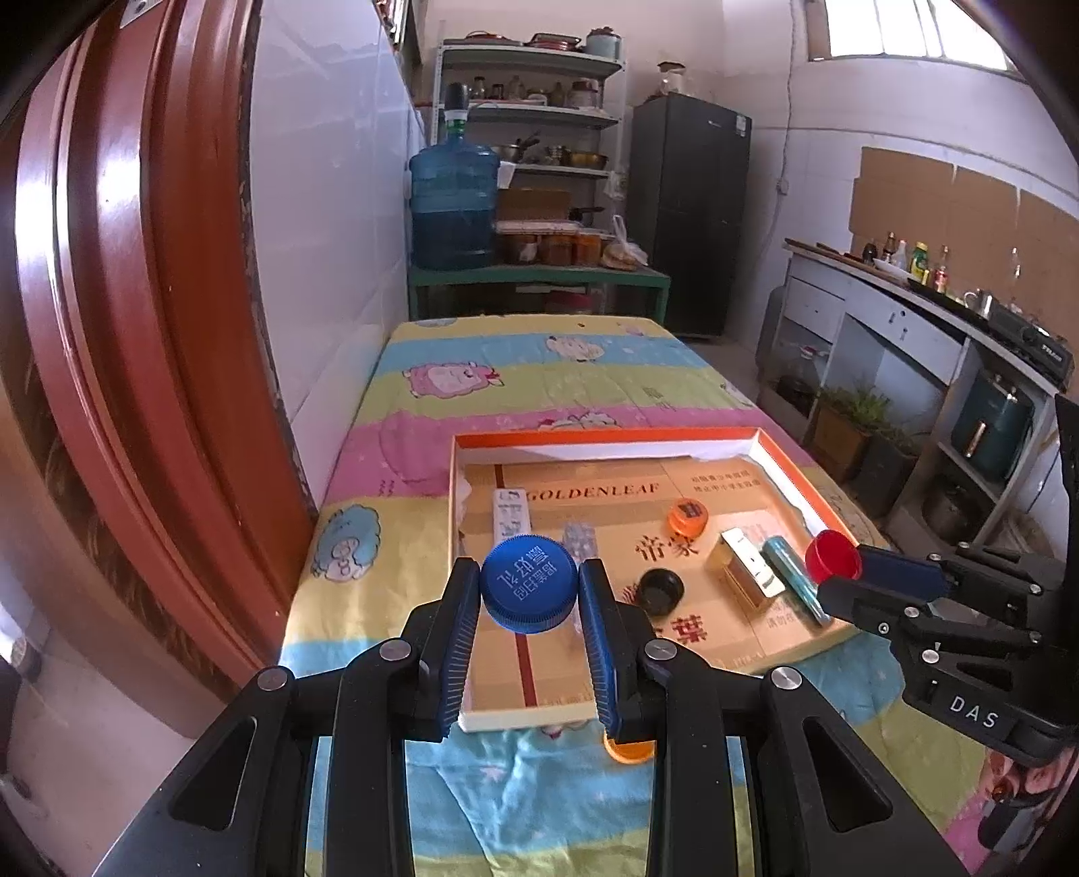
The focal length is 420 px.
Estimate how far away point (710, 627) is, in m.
0.232
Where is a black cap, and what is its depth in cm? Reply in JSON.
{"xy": [659, 587], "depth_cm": 24.7}
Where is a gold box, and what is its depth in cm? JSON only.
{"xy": [746, 565], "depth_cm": 25.1}
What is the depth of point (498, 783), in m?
0.156
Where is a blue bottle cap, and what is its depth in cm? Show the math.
Location: (530, 584)
Endpoints: (530, 534), (530, 635)
Size in the image = 635 - 534 = 101 px
Physical size ≈ 3.1 cm
Depth = focal length × physical size / size in the image = 420 × 3.1 / 101 = 12.9 cm
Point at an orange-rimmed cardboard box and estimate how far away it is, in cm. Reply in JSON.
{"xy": [607, 439], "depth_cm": 36.0}
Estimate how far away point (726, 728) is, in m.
0.059
